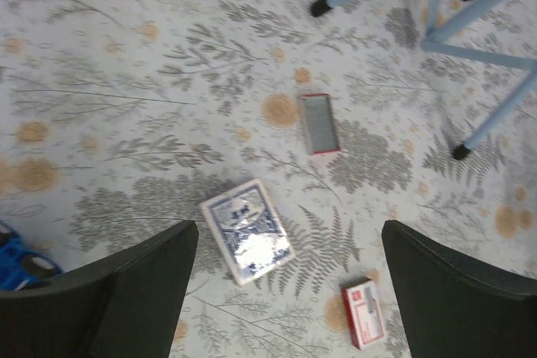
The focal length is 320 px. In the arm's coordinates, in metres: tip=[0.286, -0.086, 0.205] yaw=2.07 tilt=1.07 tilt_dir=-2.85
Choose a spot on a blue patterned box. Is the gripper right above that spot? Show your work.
Blue patterned box: pixel (240, 214)
Where the gripper would land: (230, 228)
Error right in the image ≈ 0.009 m
Error up in the image ≈ 0.014 m
Image right, in the arm's axes = (cos(yaw), sin(yaw)) = (cos(2.07), sin(2.07)) = (-0.479, 0.878)
Image up, in the arm's axes = (-sin(yaw), cos(yaw)) = (-0.878, -0.479)
Move = error right * image right + error up * image up = 0.009 * (-0.479, 0.878) + 0.014 * (-0.878, -0.479) = (-0.017, 0.001) m
Goal = tip + move = (0.286, -0.086) + (-0.017, 0.001) = (0.269, -0.085) m
Length of the move = sqrt((-0.017)^2 + 0.001^2) = 0.017 m
Lined up (within 0.02 m)? 0.017 < 0.02, so yes
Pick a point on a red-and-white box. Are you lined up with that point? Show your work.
Red-and-white box: pixel (361, 297)
Where the gripper would land: (230, 228)
Error right in the image ≈ 0.146 m
Error up in the image ≈ -0.075 m
Image right, in the arm's axes = (cos(yaw), sin(yaw)) = (cos(2.07), sin(2.07)) = (-0.479, 0.878)
Image up, in the arm's axes = (-sin(yaw), cos(yaw)) = (-0.878, -0.479)
Move = error right * image right + error up * image up = 0.146 * (-0.479, 0.878) + (-0.075) * (-0.878, -0.479) = (-0.004, 0.164) m
Goal = tip + move = (0.286, -0.086) + (-0.004, 0.164) = (0.282, 0.078) m
Length of the move = sqrt((-0.004)^2 + 0.164^2) = 0.164 m
Lined up (within 0.02 m)? 0.164 >= 0.02, so no
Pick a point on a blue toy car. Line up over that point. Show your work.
Blue toy car: pixel (12, 266)
Where the gripper would land: (230, 228)
Error right in the image ≈ -0.164 m
Error up in the image ≈ -0.030 m
Image right, in the arm's axes = (cos(yaw), sin(yaw)) = (cos(2.07), sin(2.07)) = (-0.479, 0.878)
Image up, in the arm's axes = (-sin(yaw), cos(yaw)) = (-0.878, -0.479)
Move = error right * image right + error up * image up = -0.164 * (-0.479, 0.878) + (-0.030) * (-0.878, -0.479) = (0.105, -0.130) m
Goal = tip + move = (0.286, -0.086) + (0.105, -0.130) = (0.391, -0.216) m
Length of the move = sqrt(0.105^2 + (-0.130)^2) = 0.167 m
Lined up before moving (within 0.02 m)? 0.167 >= 0.02, so no
